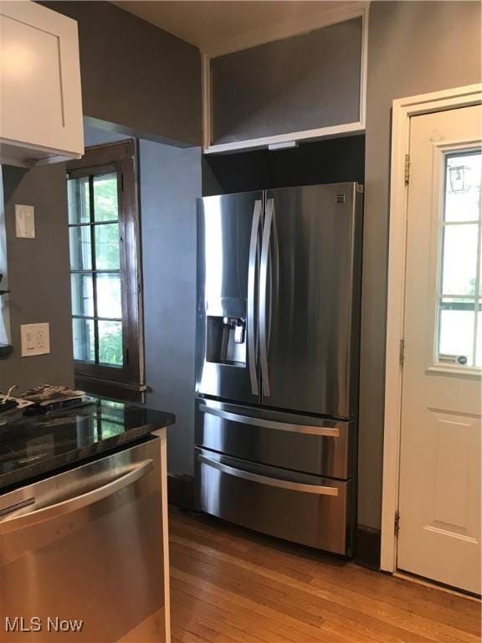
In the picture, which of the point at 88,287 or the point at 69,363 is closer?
the point at 69,363

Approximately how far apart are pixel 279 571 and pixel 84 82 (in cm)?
242

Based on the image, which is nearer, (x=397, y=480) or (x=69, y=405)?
(x=69, y=405)

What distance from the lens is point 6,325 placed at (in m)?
2.01

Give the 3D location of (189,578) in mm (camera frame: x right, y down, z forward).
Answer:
(-243, 1217, 2436)

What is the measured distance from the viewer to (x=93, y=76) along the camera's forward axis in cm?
224

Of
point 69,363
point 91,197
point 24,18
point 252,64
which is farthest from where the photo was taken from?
point 91,197

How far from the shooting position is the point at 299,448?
2549mm

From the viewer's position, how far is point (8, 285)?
6.59ft

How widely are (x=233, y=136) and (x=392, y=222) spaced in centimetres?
103

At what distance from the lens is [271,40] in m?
2.60

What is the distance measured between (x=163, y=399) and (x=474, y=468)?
178 centimetres

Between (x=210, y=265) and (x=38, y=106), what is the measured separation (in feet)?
4.27

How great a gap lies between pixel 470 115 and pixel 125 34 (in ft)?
5.15

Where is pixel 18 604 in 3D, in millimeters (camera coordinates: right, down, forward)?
(-569, 725, 1318)

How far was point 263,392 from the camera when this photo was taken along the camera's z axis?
2.62 meters

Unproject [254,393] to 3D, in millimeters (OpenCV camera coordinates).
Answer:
(71, 372, 2646)

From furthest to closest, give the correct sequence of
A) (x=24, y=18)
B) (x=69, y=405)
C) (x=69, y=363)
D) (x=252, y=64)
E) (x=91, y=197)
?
(x=91, y=197) → (x=252, y=64) → (x=69, y=363) → (x=69, y=405) → (x=24, y=18)

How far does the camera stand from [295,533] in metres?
2.59

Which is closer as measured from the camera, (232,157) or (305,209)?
(305,209)

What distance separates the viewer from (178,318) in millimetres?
3059

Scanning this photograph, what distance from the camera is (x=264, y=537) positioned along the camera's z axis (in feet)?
9.25

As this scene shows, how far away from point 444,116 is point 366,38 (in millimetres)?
518
